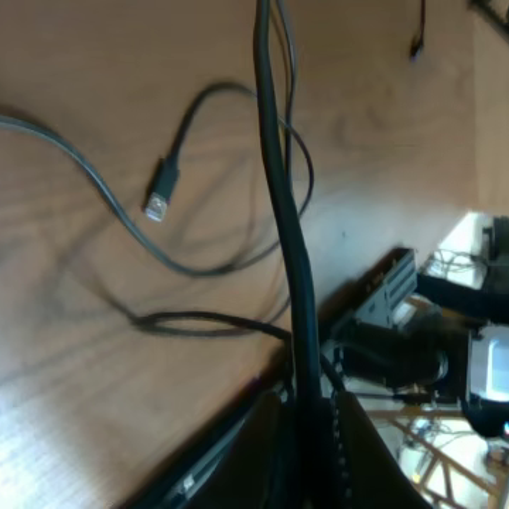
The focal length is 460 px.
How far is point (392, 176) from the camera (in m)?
0.617
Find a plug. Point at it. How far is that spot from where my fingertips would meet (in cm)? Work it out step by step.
Where the fingertips would meet: pixel (305, 417), depth: about 9.5 cm
Plug: pixel (160, 190), depth: about 31.6 cm
Forward = object depth - fingertip depth = 31.6 - 9.5 = 22.1 cm
Right of the fingertips: about -10.2 cm
Down from the fingertips: about -7.8 cm
Distance = sqrt(forward^2 + right^2 + down^2) = sqrt(22.1^2 + (-10.2)^2 + (-7.8)^2) = 25.6 cm
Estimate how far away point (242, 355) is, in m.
0.414
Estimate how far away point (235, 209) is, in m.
0.384
